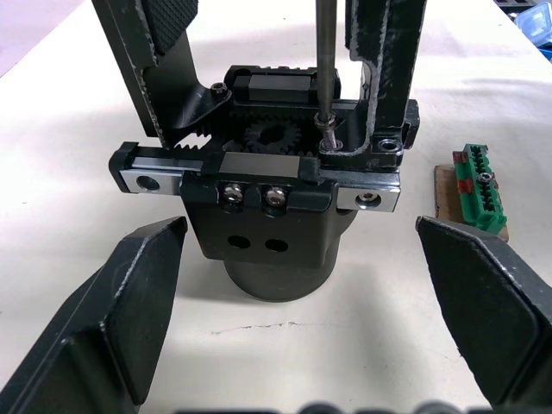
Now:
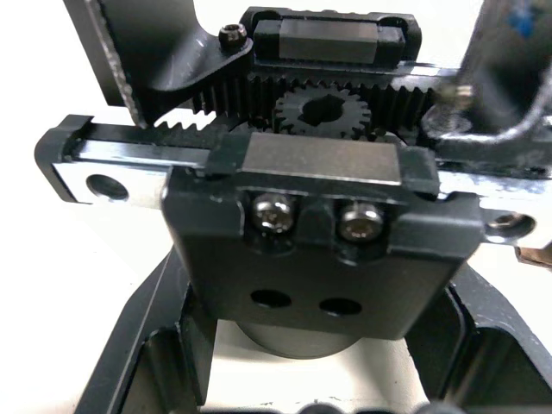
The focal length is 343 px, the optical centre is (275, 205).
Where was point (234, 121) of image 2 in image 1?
[222, 140]
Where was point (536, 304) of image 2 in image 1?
hidden
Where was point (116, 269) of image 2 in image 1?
hidden
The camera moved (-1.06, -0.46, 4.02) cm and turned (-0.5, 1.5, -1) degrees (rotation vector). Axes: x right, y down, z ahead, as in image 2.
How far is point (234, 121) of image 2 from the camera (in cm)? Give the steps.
Match in image 1: (222, 140)
Lens distortion: small
Corrected for the turn = (222, 140) rotated by (0.5, -1.5, 1) degrees = (214, 136)
Shift in x = 214 - 234 = -20 px
Pixels from centre = 214 - 275 = -61 px
Depth = (focal length * move right - pixels from centre * move ahead) / shift = (343 * (-1.06) - (-61) * 4.02) / (-20) = (-363.58 - (-245.22)) / (-20) = -118.36 / (-20) = 5.9 cm
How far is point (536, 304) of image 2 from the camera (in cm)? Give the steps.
Match in image 1: hidden, so can't triangulate
Depth by eye ≈ 9.8 cm
